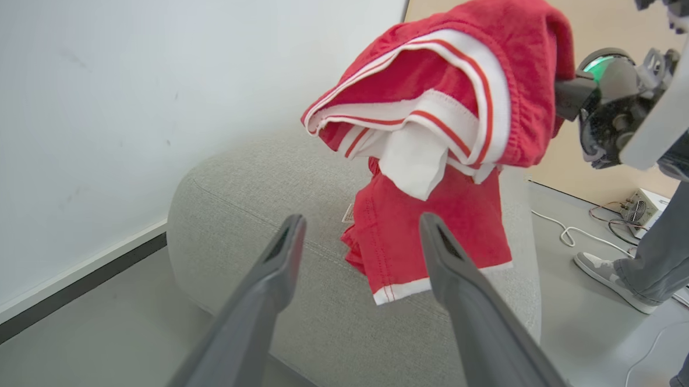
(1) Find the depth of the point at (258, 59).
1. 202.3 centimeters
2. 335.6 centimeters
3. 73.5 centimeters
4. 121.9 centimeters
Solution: 3.
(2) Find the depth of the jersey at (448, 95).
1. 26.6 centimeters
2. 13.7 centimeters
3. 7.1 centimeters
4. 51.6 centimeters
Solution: 2.
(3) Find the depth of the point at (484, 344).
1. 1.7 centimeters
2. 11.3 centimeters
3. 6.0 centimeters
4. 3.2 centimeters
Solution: 3.
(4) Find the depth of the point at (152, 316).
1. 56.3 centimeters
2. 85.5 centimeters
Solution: 1.
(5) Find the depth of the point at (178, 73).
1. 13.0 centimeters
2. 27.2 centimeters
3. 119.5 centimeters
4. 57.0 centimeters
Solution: 4.
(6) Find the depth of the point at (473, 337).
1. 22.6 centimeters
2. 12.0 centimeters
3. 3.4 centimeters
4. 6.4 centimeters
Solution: 4.
